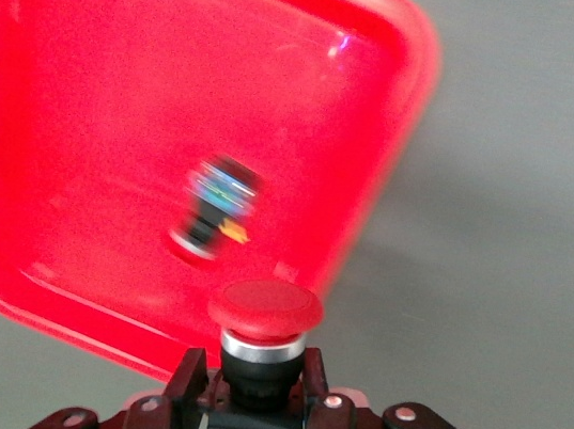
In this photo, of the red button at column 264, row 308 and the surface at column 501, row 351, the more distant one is the surface at column 501, row 351.
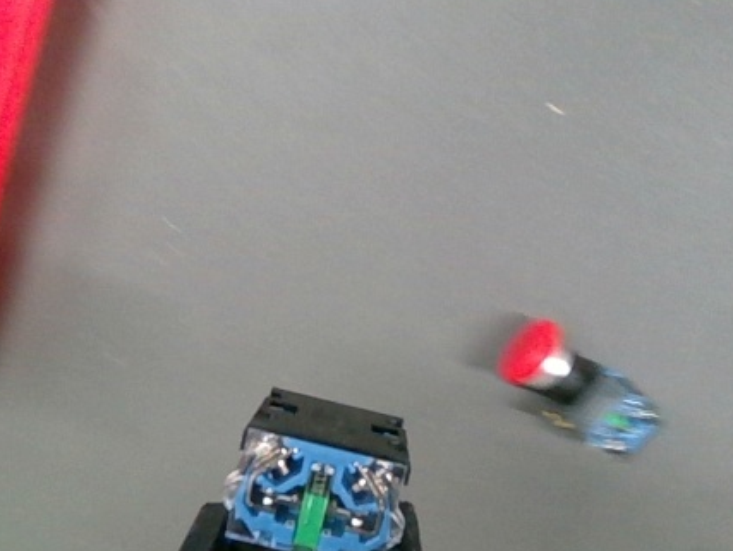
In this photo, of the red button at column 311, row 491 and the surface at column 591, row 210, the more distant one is the surface at column 591, row 210.
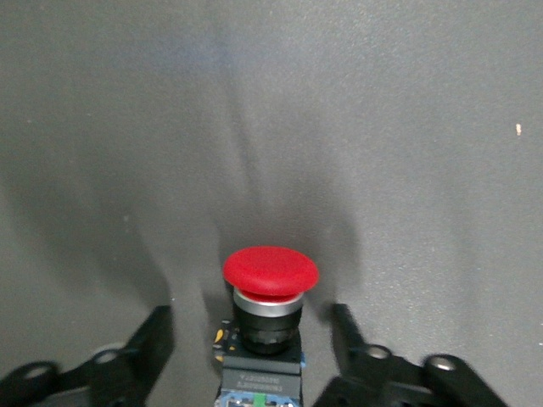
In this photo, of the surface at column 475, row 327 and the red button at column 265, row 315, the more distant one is the surface at column 475, row 327.
